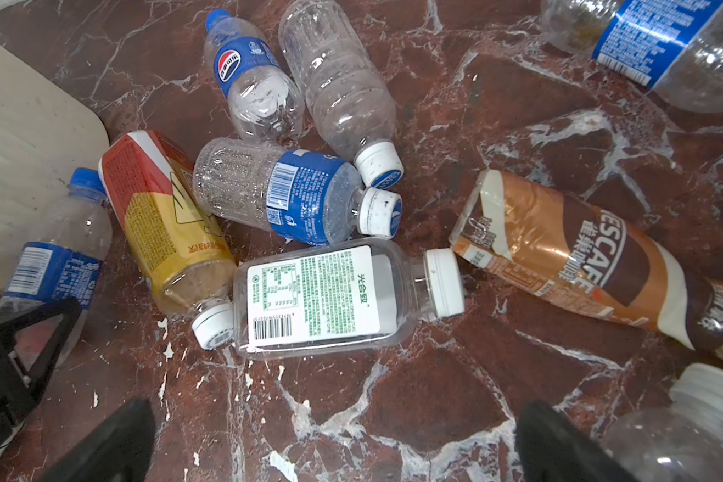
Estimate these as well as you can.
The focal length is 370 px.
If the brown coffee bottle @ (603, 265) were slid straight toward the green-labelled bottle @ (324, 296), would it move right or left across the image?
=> left
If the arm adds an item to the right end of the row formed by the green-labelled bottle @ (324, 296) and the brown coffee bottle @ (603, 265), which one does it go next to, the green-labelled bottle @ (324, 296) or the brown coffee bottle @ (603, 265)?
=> the brown coffee bottle
